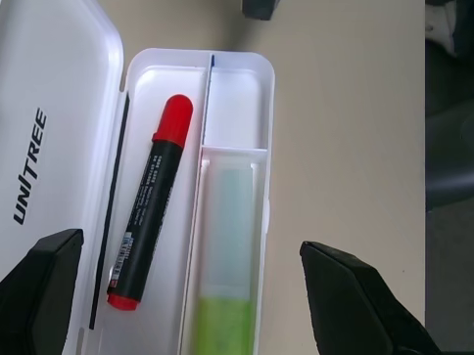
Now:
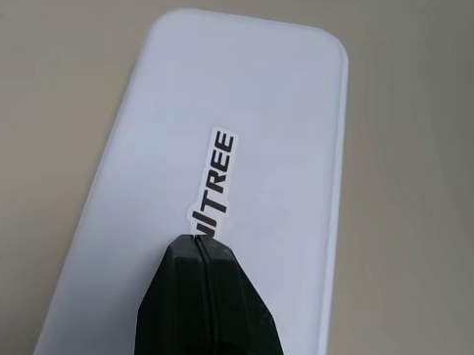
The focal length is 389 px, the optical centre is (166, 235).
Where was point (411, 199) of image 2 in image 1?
[345, 163]
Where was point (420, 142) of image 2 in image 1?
[353, 112]
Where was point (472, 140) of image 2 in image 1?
[396, 102]
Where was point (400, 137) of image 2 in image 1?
[335, 111]
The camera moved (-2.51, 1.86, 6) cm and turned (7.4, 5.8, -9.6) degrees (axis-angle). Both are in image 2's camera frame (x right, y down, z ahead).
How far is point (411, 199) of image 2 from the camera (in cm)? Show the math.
In image 1: (345, 163)
Lens distortion: small
Without the rotation = (345, 163) rotated by (-7.4, -5.8, 9.6) degrees = (303, 242)
Parallax in x = 303 − 411 = -108 px
Pixels from centre = 303 − 166 = 137 px
Depth = (focal length × move right − pixels from centre × move ahead) ÷ parallax = (389 × (-2.51) − 137 × 6) ÷ (-108) = (-976.39 − 822) ÷ (-108) = -1798.39 ÷ (-108) = 16.7 cm
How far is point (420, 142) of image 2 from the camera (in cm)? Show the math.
In image 1: (353, 112)
Lens distortion: small
Without the rotation = (353, 112) rotated by (-7.4, -5.8, 9.6) degrees = (315, 196)
Parallax in x = 315 − 420 = -105 px
Pixels from centre = 315 − 166 = 149 px
Depth = (focal length × move right − pixels from centre × move ahead) ÷ parallax = (389 × (-2.51) − 149 × 6) ÷ (-105) = (-976.39 − 894) ÷ (-105) = -1870.39 ÷ (-105) = 17.8 cm
